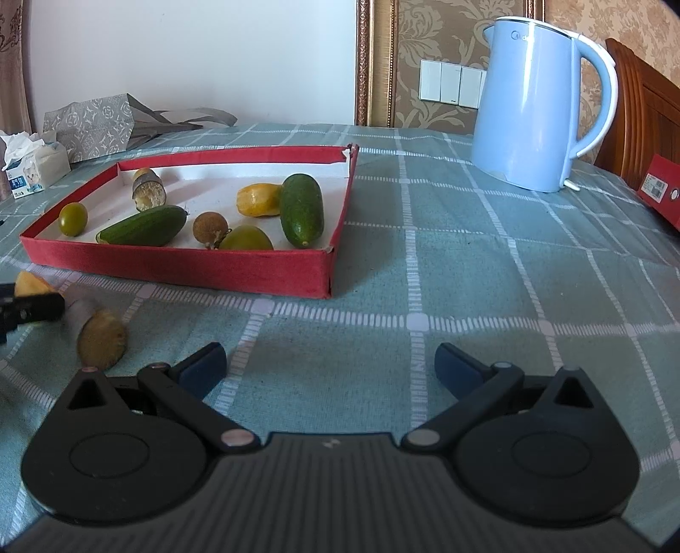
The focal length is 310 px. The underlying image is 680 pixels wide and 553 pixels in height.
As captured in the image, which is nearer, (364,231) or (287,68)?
(364,231)

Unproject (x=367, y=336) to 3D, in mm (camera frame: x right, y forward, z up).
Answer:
(20, 167, -36)

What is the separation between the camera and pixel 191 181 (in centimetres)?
33.6

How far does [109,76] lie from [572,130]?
1.132m

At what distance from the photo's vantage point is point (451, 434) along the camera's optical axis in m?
0.057

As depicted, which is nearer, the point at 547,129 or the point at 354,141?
the point at 547,129

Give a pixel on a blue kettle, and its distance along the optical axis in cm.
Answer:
(531,106), 30.2 cm

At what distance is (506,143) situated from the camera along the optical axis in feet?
1.128

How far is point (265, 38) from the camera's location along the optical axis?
0.603m

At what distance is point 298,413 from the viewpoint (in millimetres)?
132

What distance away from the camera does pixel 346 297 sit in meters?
0.193

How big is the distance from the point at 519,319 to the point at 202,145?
0.525 meters

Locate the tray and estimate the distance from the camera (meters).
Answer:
[179,266], 0.180 meters

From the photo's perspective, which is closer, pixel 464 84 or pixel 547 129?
pixel 547 129

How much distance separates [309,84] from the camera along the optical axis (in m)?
0.668

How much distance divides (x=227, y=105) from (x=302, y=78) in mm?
210

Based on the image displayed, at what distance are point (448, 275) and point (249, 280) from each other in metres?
0.132

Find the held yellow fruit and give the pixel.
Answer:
(30, 284)

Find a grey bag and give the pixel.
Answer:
(94, 123)

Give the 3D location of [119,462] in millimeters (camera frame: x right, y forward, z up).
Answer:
(-37, 38, -34)

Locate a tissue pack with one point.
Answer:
(32, 170)

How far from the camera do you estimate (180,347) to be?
15.8 centimetres
